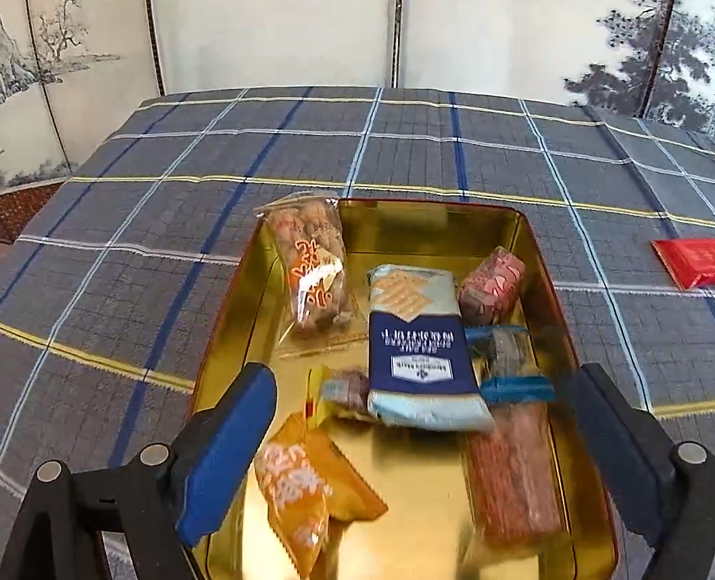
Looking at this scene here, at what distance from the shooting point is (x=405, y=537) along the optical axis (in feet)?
0.575

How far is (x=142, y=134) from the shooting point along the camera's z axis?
0.496 meters

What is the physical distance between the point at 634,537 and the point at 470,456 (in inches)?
4.13

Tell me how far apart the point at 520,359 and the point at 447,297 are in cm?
6.3

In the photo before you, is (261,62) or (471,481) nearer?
(471,481)

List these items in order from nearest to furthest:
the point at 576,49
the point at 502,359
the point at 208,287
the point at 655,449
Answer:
the point at 655,449, the point at 502,359, the point at 208,287, the point at 576,49

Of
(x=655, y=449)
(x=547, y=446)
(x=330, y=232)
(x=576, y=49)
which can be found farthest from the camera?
(x=576, y=49)

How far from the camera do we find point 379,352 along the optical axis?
0.693 ft

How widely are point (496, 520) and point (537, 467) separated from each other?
0.034 m

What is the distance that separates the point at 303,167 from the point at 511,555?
1.213 feet

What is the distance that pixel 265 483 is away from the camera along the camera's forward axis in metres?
0.164

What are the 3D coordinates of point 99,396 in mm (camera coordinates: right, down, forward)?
(-171, 71, 229)

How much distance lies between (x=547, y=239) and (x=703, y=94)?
2.315ft

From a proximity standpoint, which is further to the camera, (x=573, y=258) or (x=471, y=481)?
(x=573, y=258)

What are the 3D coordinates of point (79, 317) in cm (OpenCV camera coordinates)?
(-22.0, 2.6, 27.4)

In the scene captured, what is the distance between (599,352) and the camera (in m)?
0.239

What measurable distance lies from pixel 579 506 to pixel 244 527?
160 millimetres

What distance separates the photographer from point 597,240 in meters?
0.316

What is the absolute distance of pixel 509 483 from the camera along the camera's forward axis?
0.559ft

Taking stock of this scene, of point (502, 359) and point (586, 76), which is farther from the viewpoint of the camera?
point (586, 76)

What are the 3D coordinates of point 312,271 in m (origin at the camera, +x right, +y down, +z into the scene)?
(-0.027, -0.010, 0.245)

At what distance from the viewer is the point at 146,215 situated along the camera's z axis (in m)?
0.358

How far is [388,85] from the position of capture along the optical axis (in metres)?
0.701
